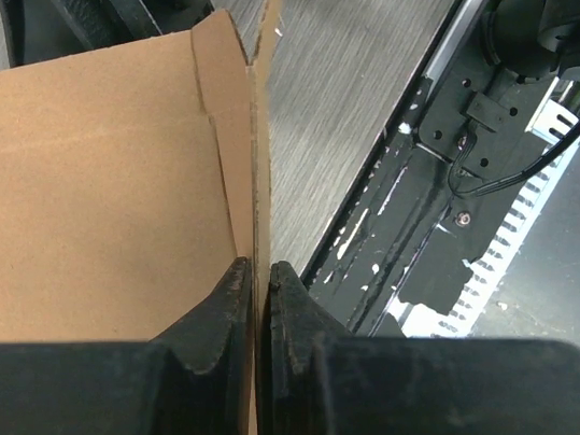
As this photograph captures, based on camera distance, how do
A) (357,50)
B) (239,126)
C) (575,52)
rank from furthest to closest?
(357,50) → (575,52) → (239,126)

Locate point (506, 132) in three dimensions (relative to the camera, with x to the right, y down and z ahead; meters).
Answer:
(0.151, -0.059, 0.332)

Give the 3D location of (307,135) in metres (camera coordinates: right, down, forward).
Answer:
(0.011, -0.057, 0.322)

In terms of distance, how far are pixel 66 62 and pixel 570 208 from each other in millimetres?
354

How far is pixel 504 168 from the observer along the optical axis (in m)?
0.338

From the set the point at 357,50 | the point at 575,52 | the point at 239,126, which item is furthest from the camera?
the point at 357,50

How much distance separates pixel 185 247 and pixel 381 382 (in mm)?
125

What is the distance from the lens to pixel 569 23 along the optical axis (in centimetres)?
21.6

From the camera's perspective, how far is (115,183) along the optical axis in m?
0.153

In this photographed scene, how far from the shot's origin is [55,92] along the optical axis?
15.7 cm

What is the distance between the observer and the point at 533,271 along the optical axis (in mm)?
361

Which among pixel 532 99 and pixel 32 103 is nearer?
pixel 32 103

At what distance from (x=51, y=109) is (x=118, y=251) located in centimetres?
5.5

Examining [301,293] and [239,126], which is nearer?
[301,293]

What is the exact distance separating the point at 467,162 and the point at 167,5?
236mm

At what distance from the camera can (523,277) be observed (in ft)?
1.184

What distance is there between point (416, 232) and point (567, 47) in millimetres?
153

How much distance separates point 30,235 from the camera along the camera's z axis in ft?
0.527

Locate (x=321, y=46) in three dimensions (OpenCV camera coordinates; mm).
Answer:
(21, -115, 314)

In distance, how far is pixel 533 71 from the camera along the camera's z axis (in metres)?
0.307

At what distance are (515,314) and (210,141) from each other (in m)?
0.311

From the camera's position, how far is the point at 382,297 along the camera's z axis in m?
0.347

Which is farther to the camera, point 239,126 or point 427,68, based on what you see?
point 427,68
